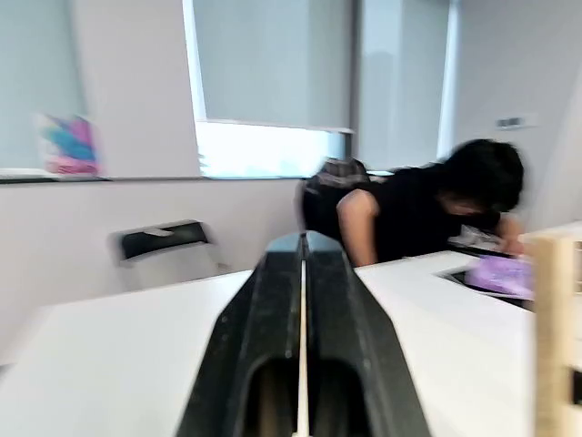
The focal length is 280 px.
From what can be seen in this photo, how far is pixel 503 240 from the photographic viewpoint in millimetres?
917

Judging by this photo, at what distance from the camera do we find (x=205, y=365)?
56 mm

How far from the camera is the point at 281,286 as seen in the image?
66mm

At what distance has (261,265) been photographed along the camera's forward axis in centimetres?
7.3

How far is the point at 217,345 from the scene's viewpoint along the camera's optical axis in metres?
0.06

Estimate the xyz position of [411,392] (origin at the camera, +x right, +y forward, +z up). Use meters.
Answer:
(0.022, 0.052, -0.030)

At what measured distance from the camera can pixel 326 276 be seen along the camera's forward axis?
0.221 ft

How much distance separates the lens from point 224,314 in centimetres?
6.2

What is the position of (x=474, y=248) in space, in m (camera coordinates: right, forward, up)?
(0.595, 0.919, -0.051)

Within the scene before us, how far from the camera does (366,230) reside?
892mm

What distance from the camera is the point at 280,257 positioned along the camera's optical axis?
0.07 m
